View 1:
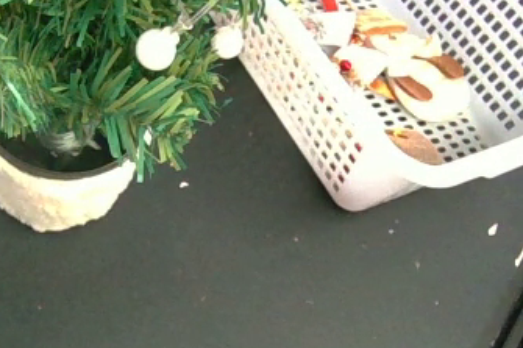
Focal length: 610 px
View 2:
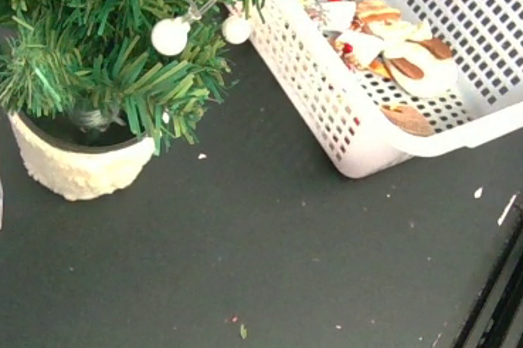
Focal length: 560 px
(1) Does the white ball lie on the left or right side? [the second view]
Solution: left
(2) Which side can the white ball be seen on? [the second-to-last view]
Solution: left
